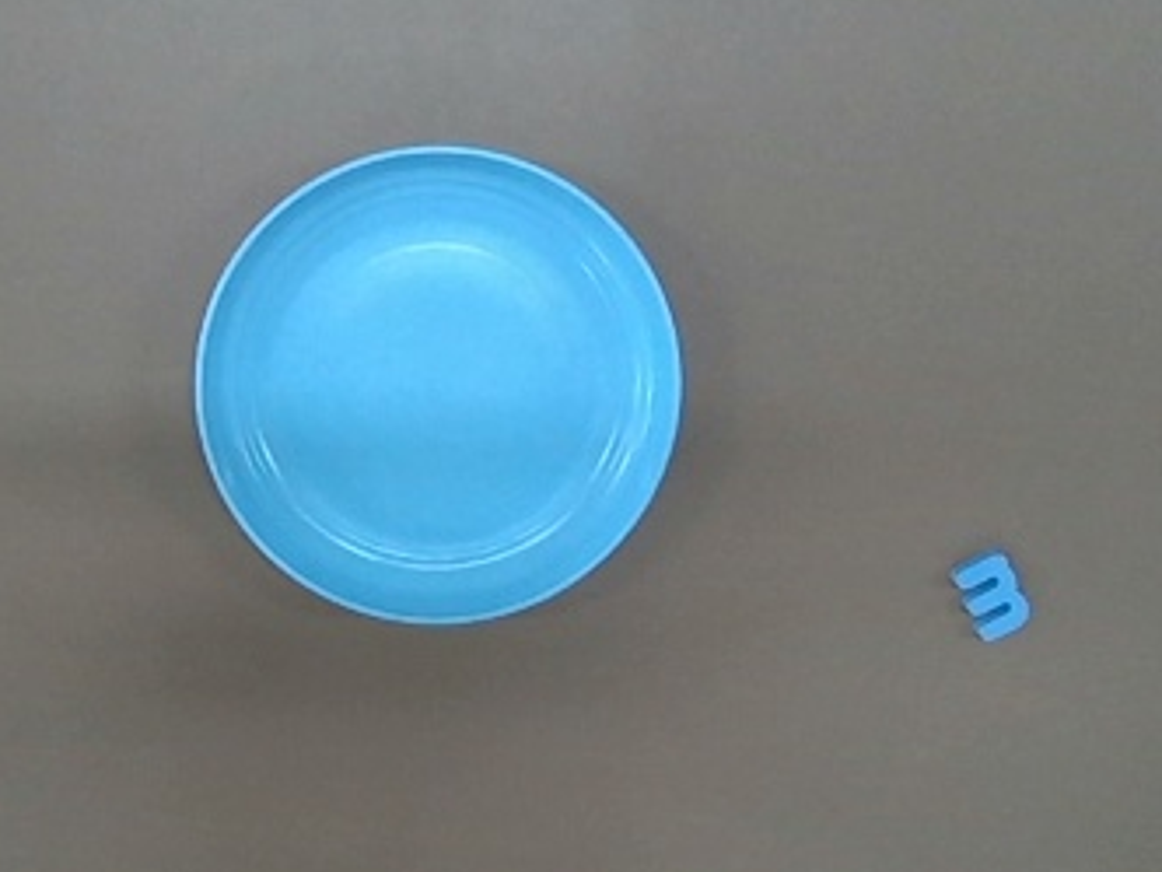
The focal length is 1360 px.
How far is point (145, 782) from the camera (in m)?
0.610
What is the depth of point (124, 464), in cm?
58.2
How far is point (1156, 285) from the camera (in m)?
0.570
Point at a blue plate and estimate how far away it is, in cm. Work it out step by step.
Pixel: (435, 341)
Edges: (197, 385), (680, 385)
Size in the image = 680 - 197 = 483 px
Actual size ~ 19.7 cm
Distance = focal length * actual size / size in the image = 1360 * 19.7 / 483 = 55.5 cm
